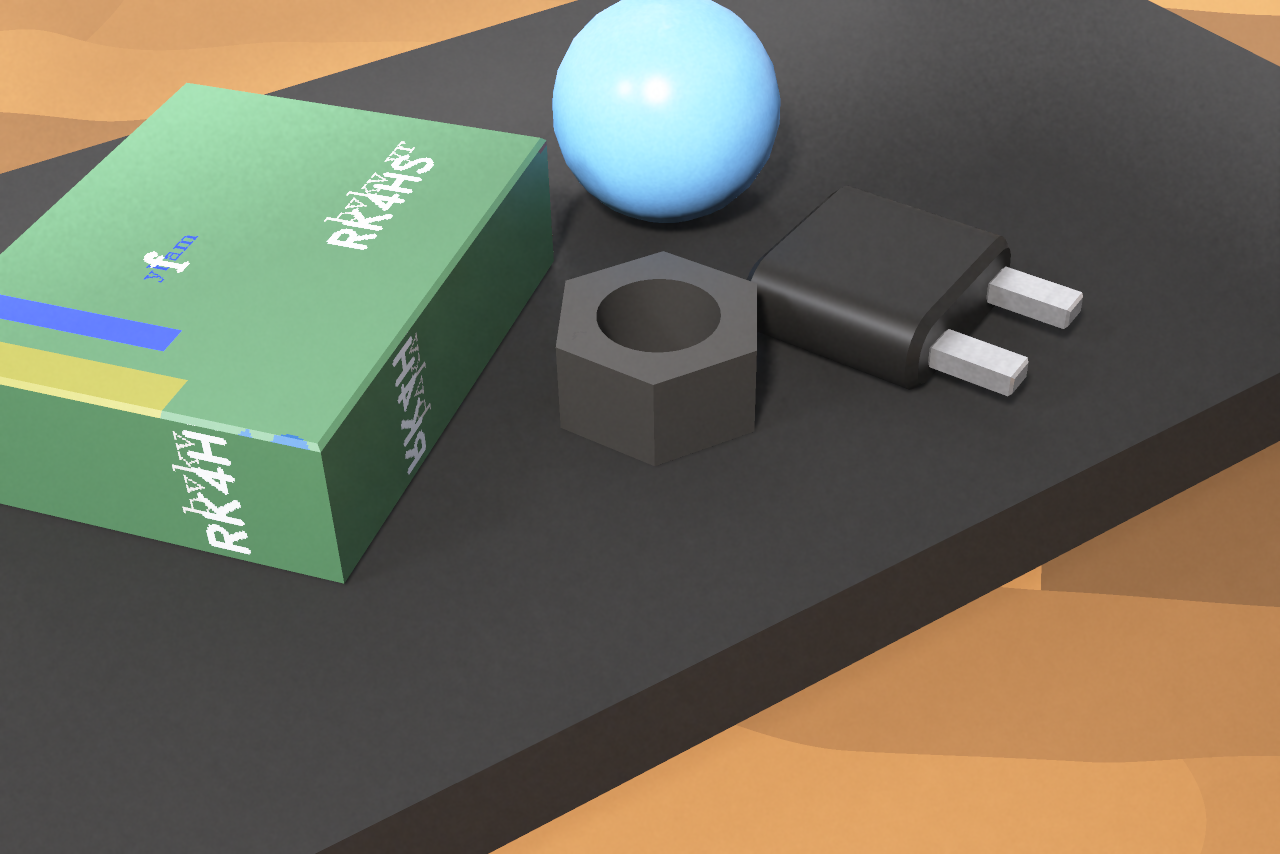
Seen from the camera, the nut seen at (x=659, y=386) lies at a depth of 26.9 cm.
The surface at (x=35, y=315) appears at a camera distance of 26.8 cm.
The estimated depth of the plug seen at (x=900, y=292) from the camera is 28.9 cm.
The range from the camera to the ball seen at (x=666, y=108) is 30.5 cm.
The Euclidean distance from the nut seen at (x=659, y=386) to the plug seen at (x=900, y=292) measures 4.8 cm.
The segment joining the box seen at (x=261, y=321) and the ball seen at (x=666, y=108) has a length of 8.4 cm.
